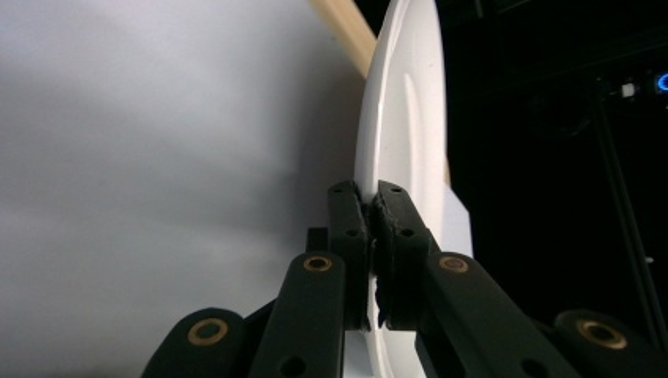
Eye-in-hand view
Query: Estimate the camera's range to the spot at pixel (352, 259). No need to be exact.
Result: roughly 80 millimeters
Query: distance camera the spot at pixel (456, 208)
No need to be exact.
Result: roughly 445 millimeters
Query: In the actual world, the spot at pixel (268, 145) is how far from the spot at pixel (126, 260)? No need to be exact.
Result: roughly 64 millimeters
